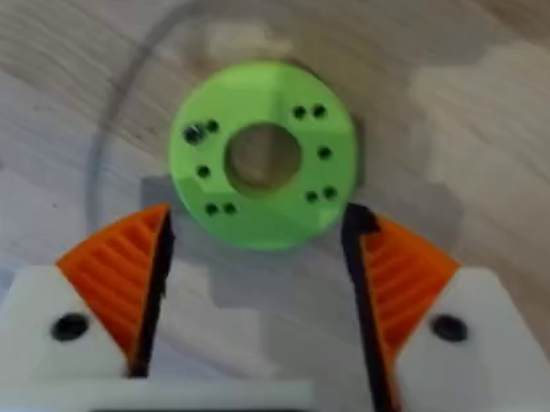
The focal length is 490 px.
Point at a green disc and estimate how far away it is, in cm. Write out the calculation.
Position in the image: (259, 93)
Edge pixels: (170, 156), (357, 156)
Size in the image = 357 - 170 = 187 px
Real size ≈ 8.6 cm
Depth = focal length * real size / size in the image = 490 * 8.6 / 187 = 22.5 cm
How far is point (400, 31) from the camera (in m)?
0.22
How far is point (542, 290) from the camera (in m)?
0.26
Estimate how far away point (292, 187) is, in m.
0.23
